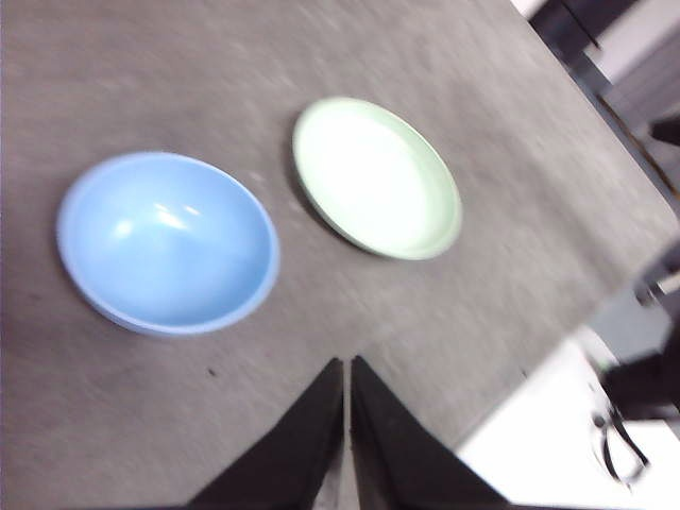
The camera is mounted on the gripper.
Verify: the desk located at (x=129, y=403) has smaller depth from the camera than the point at (x=333, y=140). -> yes
What's the distance to the point at (x=169, y=330) from the camera position in millimetres? Roughly is fine. Use a full sentence. -> From the lens, the point at (x=169, y=330) is about 287 mm away.
Please tell me the depth of the point at (x=235, y=111) as seen from the camera. Use millimetres. Roughly is fine. Use a full sentence. -> The image puts the point at (x=235, y=111) at a depth of 476 mm.
Camera distance of the point at (x=408, y=426) in millimetres? Roughly is fine. Use a full sentence. -> In this image, the depth of the point at (x=408, y=426) is roughly 86 mm.
From where this photo was taken, how far away is the point at (x=181, y=258) in millimetres? Roughly is fine. Use a full sentence. -> Looking through the camera, the point at (x=181, y=258) is about 366 mm away.
the point at (x=453, y=181) or the point at (x=46, y=240) nearer to camera
Use a full sentence. -> Of the point at (x=453, y=181) and the point at (x=46, y=240), the shallower in depth is the point at (x=46, y=240).
